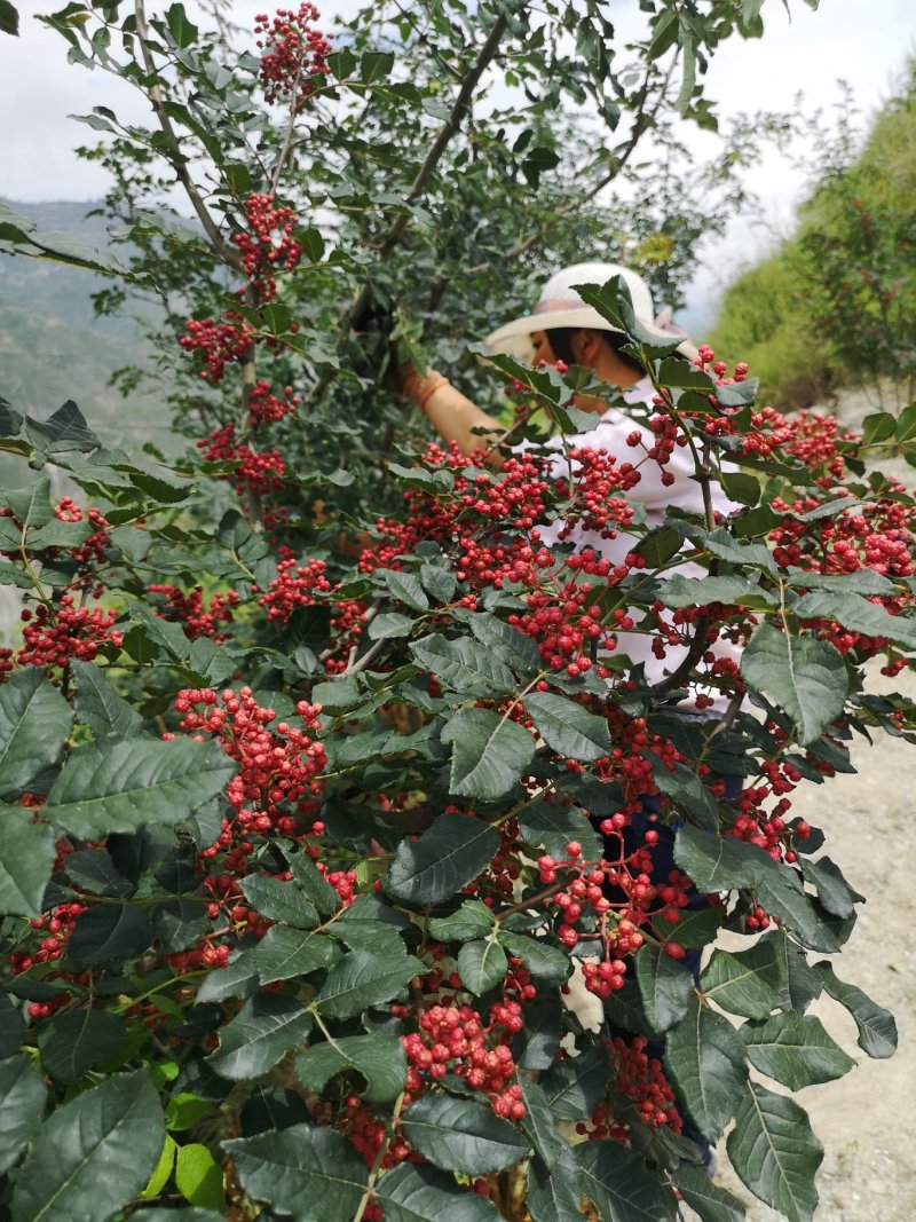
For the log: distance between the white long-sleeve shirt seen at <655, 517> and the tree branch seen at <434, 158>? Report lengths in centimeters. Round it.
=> 70
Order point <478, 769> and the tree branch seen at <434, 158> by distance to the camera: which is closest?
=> point <478, 769>
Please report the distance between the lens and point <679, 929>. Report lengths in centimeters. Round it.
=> 89
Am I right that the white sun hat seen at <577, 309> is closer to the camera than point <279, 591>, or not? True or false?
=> false
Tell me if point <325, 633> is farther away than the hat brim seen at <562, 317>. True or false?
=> false
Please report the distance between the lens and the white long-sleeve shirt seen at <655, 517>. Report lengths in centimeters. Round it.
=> 149
